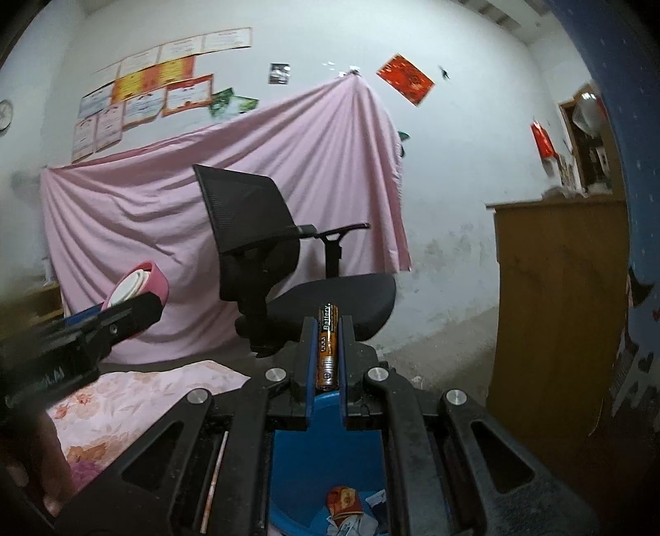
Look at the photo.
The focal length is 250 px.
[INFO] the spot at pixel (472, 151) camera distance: 1.36 meters
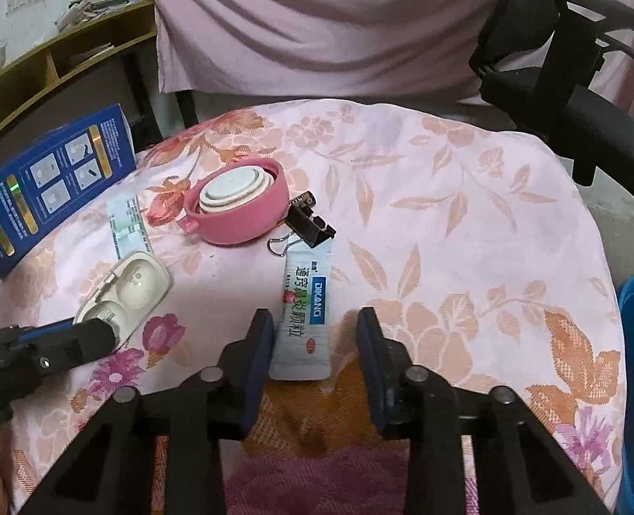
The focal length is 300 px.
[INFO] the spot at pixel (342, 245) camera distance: 0.15 meters
